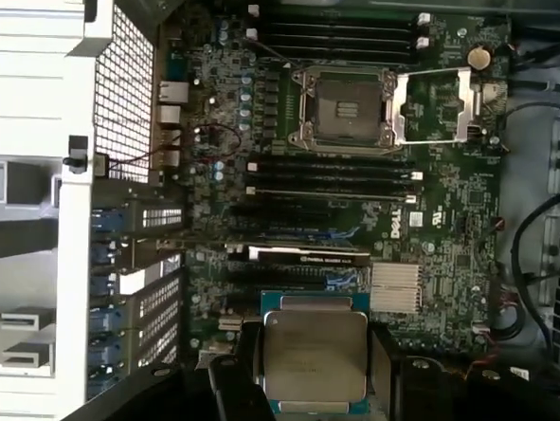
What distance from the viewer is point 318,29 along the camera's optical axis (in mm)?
338

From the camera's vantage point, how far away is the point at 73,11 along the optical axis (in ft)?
1.20

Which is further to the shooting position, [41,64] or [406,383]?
[41,64]

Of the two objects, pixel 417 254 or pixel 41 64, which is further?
pixel 41 64

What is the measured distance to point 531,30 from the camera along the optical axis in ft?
1.15

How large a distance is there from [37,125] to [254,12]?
0.24 metres

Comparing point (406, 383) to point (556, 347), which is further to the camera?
point (556, 347)

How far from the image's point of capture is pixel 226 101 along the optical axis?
34.1cm

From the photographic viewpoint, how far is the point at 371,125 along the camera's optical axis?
1.103 feet

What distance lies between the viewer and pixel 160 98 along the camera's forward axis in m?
0.31

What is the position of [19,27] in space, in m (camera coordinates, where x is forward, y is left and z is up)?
(0.369, 0.253, 0.177)

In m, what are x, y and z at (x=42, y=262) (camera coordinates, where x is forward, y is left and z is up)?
(0.366, 0.233, -0.051)

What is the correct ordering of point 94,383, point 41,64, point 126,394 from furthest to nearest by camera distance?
point 41,64
point 94,383
point 126,394

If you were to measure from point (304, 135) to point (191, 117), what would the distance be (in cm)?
10.3

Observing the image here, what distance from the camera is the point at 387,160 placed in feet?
1.11

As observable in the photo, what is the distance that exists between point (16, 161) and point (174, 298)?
21.2 centimetres

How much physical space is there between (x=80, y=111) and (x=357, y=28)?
0.821ft

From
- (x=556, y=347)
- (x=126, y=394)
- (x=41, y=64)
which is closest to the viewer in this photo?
(x=126, y=394)

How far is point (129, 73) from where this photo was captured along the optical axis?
265 mm

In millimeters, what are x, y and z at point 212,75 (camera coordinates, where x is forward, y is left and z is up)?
(342, 61, 122)

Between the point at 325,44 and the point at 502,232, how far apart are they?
0.24m

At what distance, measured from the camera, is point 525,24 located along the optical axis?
34.5 centimetres

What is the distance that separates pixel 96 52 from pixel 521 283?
1.199ft
